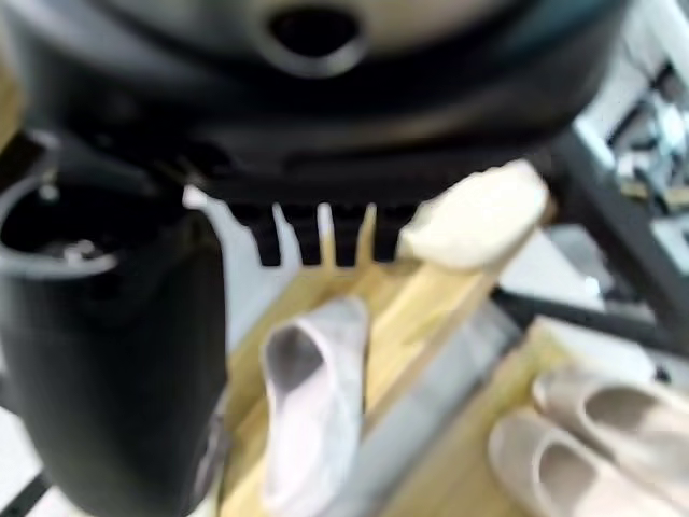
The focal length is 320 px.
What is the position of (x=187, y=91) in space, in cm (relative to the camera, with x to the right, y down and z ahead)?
(-2.2, -2.5, 4.6)

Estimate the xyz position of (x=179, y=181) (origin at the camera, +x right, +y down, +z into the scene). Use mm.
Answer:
(-34, -18, 66)

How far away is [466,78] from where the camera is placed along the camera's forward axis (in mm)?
45

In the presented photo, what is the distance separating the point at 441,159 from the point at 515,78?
16 millimetres

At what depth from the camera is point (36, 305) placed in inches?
2.12

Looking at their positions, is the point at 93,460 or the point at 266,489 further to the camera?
the point at 266,489

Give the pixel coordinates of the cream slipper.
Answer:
(474, 219)

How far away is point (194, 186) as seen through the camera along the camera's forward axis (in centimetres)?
6.9

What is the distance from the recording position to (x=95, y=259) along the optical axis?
6.3 cm

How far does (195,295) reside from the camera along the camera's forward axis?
7.7 cm

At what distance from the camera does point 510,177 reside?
233mm

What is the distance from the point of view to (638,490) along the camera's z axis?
32.3 cm

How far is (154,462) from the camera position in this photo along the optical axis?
0.078m

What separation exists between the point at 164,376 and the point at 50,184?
44 millimetres

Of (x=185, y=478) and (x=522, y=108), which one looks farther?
(x=185, y=478)

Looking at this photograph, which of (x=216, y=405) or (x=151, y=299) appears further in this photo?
(x=216, y=405)

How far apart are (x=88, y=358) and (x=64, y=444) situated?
0.079 ft

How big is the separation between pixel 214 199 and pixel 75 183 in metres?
0.025
